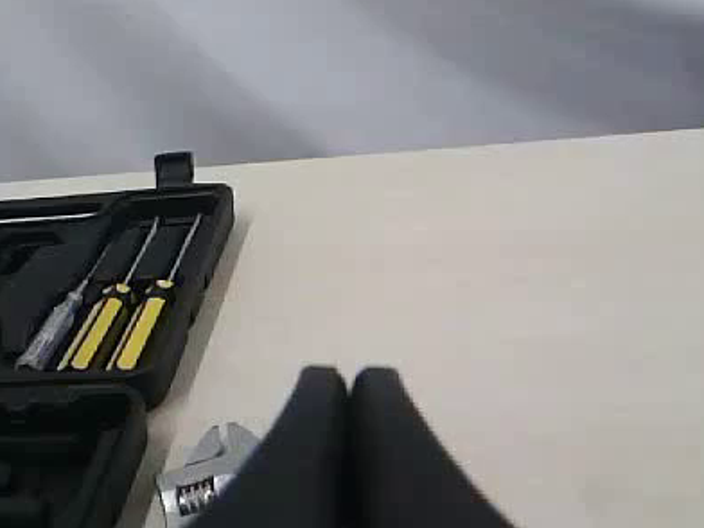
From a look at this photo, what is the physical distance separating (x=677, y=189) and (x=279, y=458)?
550 mm

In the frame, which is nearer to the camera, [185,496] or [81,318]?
[185,496]

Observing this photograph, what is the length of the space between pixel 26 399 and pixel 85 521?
0.305 feet

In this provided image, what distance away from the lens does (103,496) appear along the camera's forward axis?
372mm

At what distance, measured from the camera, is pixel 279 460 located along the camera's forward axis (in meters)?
0.09

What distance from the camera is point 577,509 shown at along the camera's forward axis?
370 millimetres

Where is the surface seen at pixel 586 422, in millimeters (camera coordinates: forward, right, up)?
(412, 106, -72)

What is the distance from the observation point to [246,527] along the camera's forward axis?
77mm

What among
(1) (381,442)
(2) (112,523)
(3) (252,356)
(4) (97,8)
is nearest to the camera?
(1) (381,442)

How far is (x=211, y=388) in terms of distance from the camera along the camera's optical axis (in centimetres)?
46.2

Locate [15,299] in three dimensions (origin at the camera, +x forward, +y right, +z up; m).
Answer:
(0.517, -0.197, -0.020)

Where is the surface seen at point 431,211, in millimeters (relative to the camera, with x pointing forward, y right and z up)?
(602, 54, 36)

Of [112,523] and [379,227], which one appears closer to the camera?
[112,523]

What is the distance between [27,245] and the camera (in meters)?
0.58

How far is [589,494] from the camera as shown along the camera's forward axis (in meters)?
0.38

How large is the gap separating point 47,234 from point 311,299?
193 mm

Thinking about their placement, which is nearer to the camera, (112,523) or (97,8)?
(112,523)

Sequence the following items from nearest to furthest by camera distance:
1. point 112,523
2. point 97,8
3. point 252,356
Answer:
point 112,523 → point 252,356 → point 97,8

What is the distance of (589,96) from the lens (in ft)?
2.99

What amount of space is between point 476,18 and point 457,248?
1.358 ft

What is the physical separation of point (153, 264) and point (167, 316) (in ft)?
0.21

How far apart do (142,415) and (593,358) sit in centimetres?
22.1

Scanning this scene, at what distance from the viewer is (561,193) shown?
60.4 centimetres
